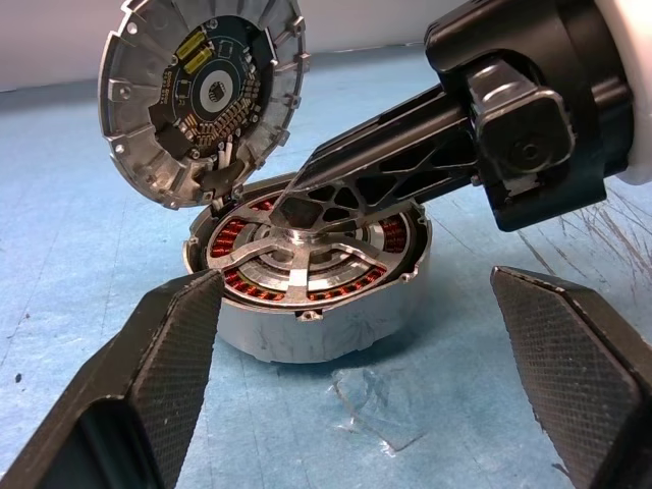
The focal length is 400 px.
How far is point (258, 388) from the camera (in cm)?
15.1
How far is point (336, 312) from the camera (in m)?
0.14
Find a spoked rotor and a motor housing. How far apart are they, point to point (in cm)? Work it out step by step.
Spoked rotor: pixel (307, 250), depth: about 15.5 cm
Motor housing: pixel (326, 317), depth: about 13.6 cm
Offset across the image: about 2.4 cm
Depth offset = 15.5 - 13.6 = 1.9 cm
Straight-line distance = sqrt(offset across the image^2 + depth offset^2) = sqrt(2.4^2 + 1.9^2) = 3.1 cm
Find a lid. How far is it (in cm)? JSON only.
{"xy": [199, 97], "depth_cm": 14.6}
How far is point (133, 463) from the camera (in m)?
0.06
